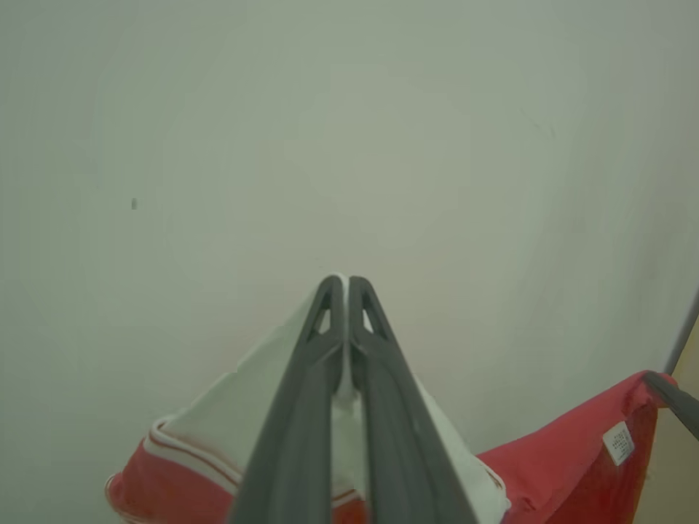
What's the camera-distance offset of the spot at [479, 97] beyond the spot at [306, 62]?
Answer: 4.9 inches.
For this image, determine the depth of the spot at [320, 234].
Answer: 13.7 inches.
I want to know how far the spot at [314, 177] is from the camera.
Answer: 13.1 inches.
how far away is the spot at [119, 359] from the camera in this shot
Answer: 10.8 inches.
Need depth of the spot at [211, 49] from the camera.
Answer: 10.4 inches.
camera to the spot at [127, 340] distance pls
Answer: 10.8 inches.
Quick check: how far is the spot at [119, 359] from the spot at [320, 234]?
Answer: 7.9 inches.
